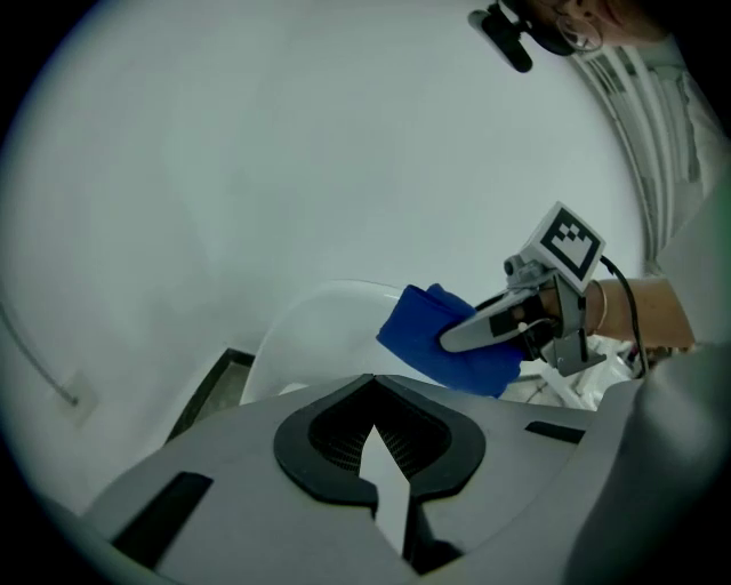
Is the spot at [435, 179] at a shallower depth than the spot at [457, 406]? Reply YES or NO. NO
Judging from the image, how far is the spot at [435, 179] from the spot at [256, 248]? Roughly 67.0 cm
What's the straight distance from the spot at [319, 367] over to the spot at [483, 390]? Roughly 26.4 cm
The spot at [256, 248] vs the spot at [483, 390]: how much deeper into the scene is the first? Roughly 36.5 cm
